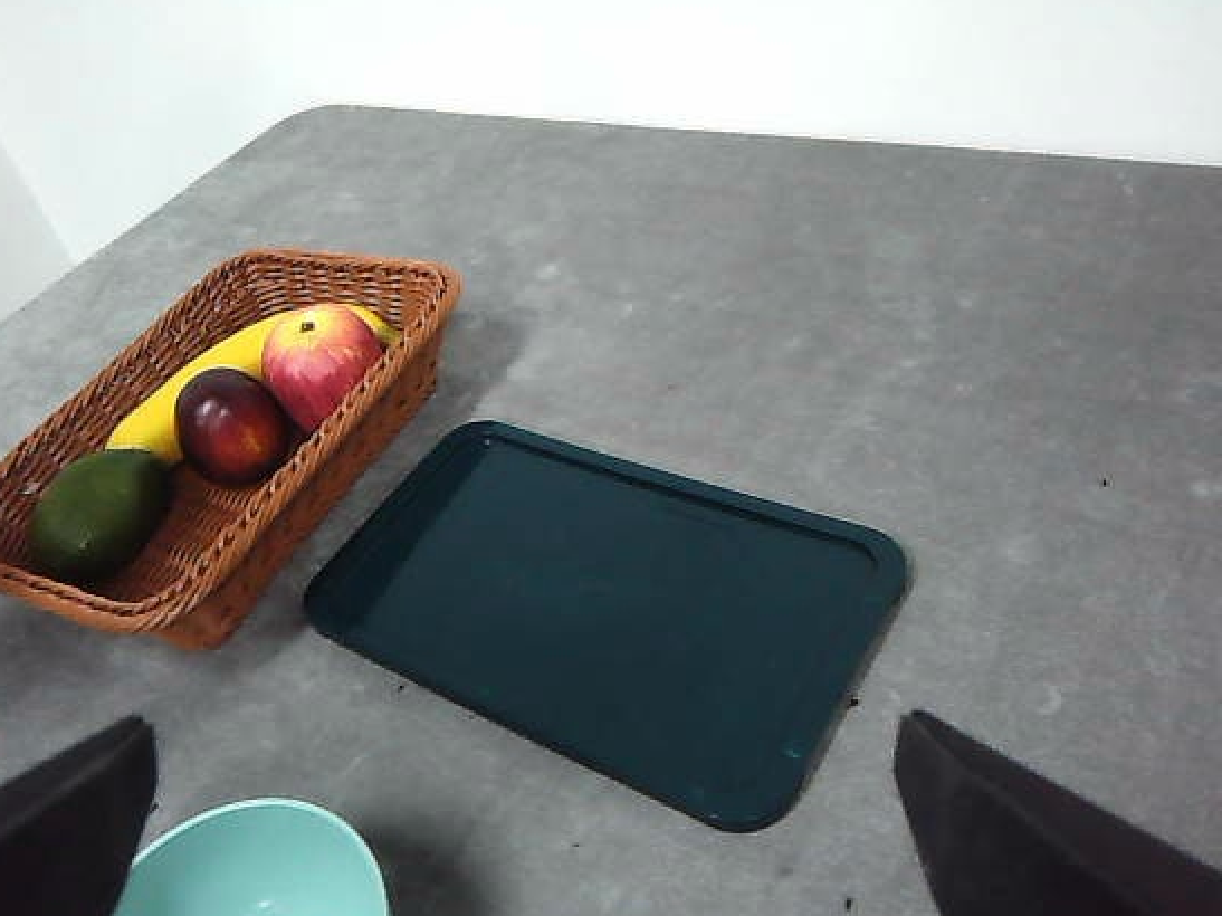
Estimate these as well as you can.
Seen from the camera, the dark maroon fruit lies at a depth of 57 cm.
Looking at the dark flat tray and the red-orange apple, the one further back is the red-orange apple.
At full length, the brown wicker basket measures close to 30 cm.
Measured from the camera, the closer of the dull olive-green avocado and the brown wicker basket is the dull olive-green avocado.
